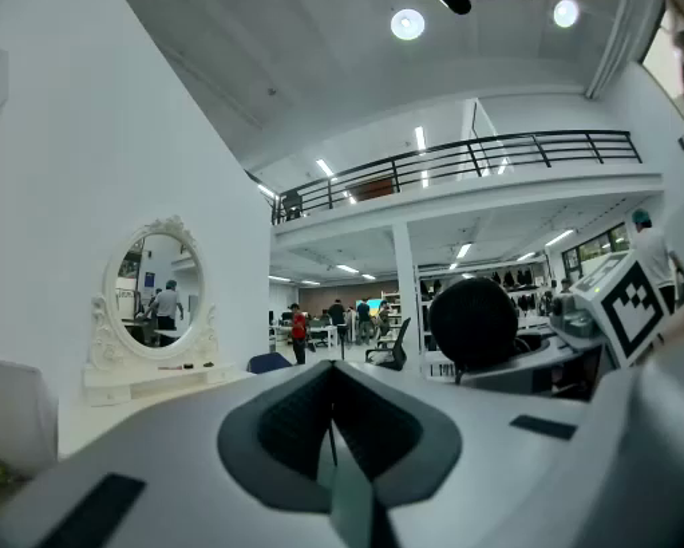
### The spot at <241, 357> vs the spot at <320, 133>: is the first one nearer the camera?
Yes

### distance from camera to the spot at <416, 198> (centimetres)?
277

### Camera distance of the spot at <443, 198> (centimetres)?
267

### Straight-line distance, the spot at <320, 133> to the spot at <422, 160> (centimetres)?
238

